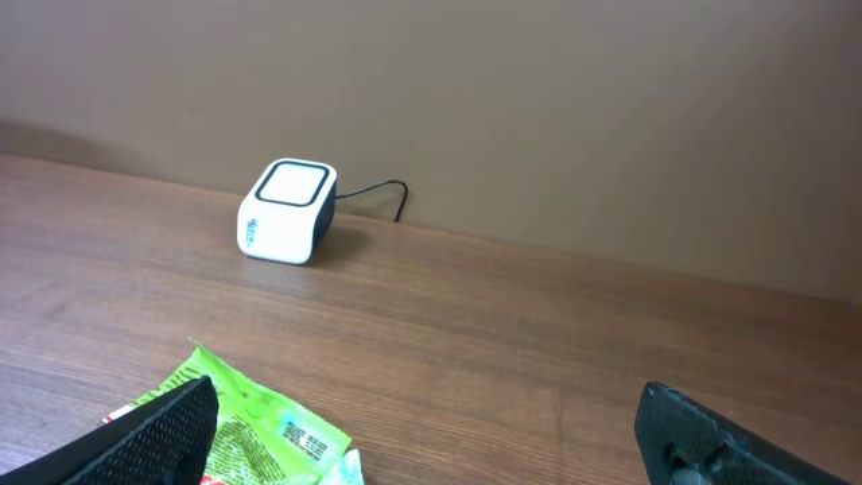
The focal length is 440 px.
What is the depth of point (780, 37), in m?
0.477
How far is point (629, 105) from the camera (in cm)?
53.0
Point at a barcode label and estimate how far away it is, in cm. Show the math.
Location: (294, 433)
Endpoints: (284, 425), (324, 455)
Apparent size = √((324 - 284)² + (455 - 425)²) = 50 px
Actual size ≈ 3.1 cm
Distance from the camera = focal length · actual size / apparent size = 440 · 3.1 / 50 = 27.3 cm
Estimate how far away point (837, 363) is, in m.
0.455
